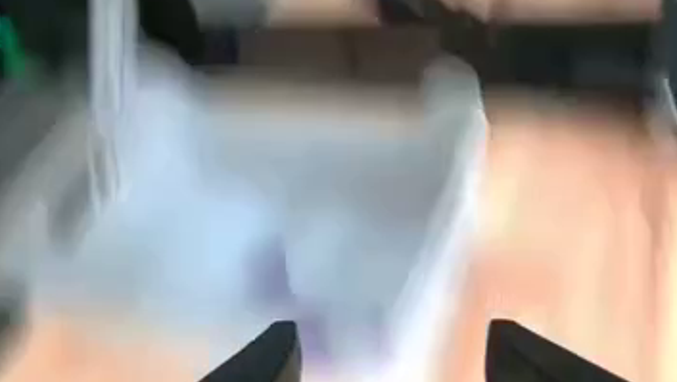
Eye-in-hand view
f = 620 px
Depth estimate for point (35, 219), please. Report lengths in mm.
285 mm.
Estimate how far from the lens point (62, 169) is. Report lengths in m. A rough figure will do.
0.31 m.
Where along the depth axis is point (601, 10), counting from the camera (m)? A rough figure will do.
0.37 m.
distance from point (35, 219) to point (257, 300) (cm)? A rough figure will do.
11 cm.
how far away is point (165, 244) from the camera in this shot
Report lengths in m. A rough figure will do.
0.34 m.
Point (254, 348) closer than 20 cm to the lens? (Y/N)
Y.
